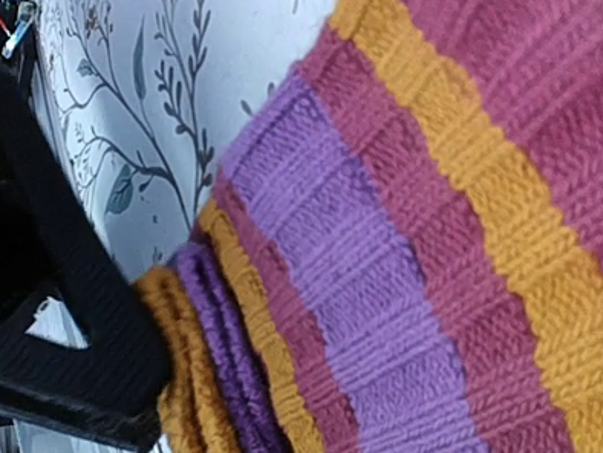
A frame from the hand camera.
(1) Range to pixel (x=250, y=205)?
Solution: From where the picture was taken, pixel (x=250, y=205) is about 82 millimetres away.
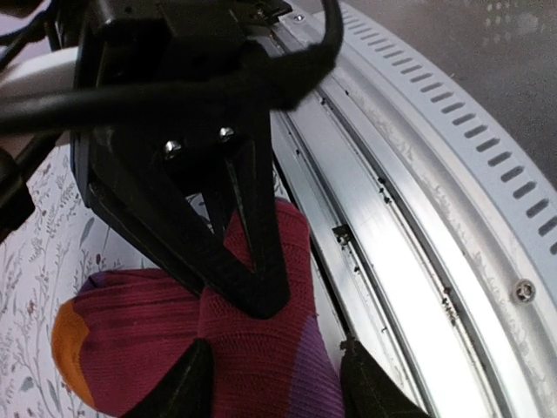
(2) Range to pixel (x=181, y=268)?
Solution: From where the picture was taken, pixel (x=181, y=268) is about 101 millimetres away.
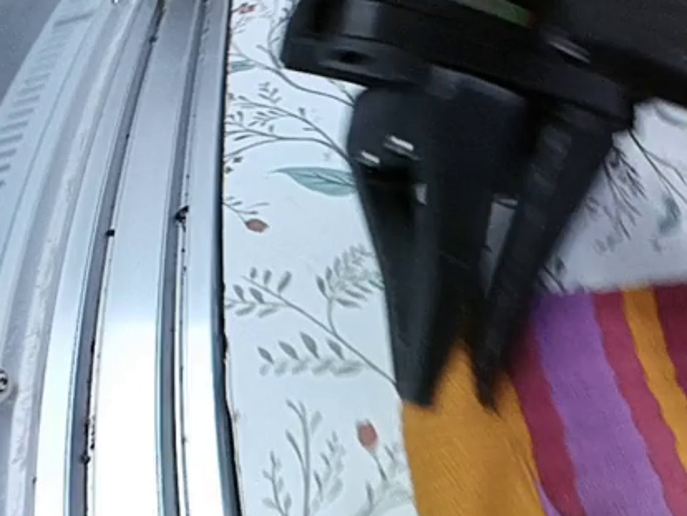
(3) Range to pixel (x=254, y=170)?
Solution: From where the picture was taken, pixel (x=254, y=170) is about 220 millimetres away.
